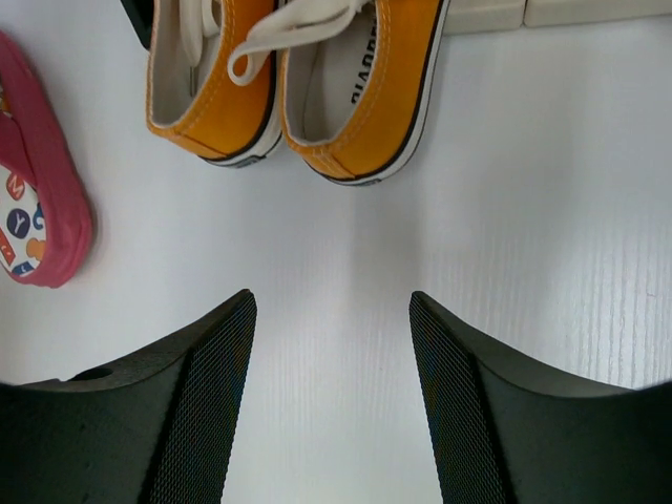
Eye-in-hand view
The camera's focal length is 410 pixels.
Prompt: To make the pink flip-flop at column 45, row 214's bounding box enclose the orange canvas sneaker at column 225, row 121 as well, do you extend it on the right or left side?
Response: Right.

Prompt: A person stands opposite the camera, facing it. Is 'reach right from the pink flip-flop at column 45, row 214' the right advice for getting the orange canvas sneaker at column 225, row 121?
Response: No.

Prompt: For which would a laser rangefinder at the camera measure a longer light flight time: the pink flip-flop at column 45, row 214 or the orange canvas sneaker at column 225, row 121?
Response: The pink flip-flop.

